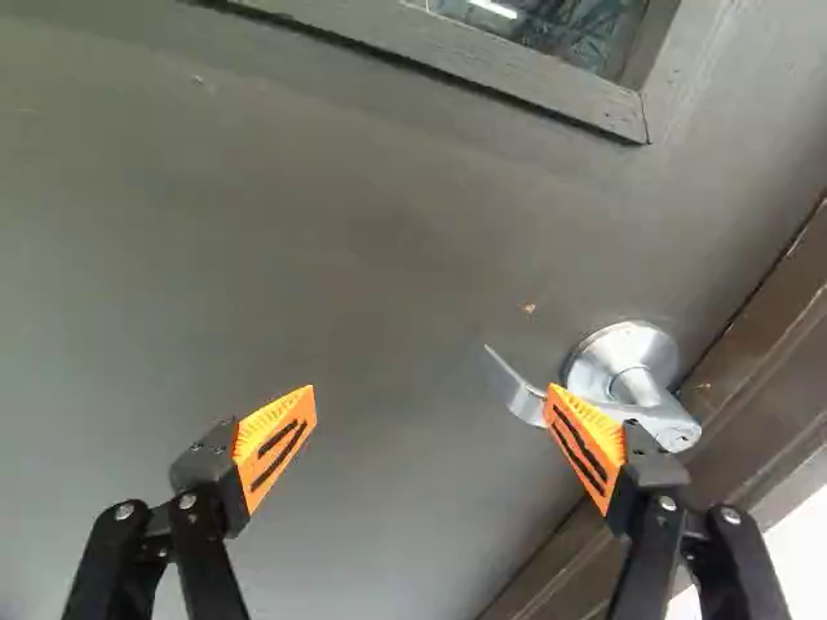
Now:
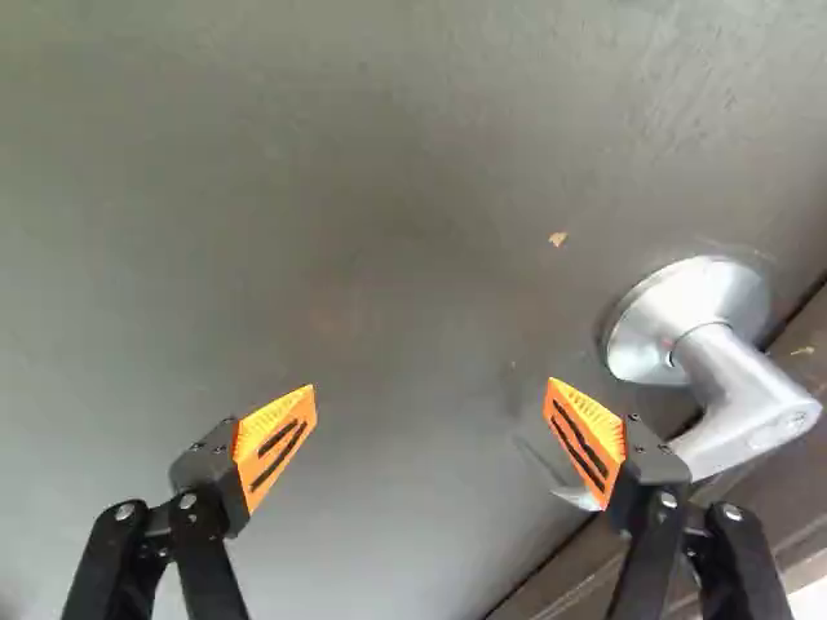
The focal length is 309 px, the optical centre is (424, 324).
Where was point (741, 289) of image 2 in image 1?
[659, 343]
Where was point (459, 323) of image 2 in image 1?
[464, 359]
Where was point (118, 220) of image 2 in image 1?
[234, 282]
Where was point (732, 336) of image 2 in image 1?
[650, 378]
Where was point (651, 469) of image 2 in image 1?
moved
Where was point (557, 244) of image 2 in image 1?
[530, 311]
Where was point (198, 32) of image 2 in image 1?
[314, 179]
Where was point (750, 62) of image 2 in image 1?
[654, 206]
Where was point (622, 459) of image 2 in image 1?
moved
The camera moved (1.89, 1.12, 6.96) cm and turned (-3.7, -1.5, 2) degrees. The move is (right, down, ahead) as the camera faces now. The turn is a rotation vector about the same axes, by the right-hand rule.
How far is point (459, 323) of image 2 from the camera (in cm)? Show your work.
Same point in image 1: (464, 359)
Lens distortion: small
Without the rotation = (464, 359) rotated by (3.7, 1.5, -2) degrees = (473, 337)
Parallax in x = 473 - 459 = 14 px
Pixels from centre = 473 - 424 = 49 px
Depth = (focal length × move right - pixels from centre × move ahead) / parallax = (309 × 1.89 - 49 × 6.96) / 14 = (584.01 - 341.04) / 14 = 242.97 / 14 = 17.4 cm
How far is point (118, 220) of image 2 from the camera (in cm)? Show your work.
Same point in image 1: (234, 282)
Lens distortion: small
Without the rotation = (234, 282) rotated by (3.7, 1.5, -2) degrees = (241, 269)
Parallax in x = 241 - 118 = 123 px
Pixels from centre = 241 - 424 = -183 px
Depth = (focal length × move right - pixels from centre × move ahead) / parallax = (309 × 1.89 - (-183) × 6.96) / 123 = (584.01 - (-1273.68)) / 123 = 1857.69 / 123 = 15.1 cm
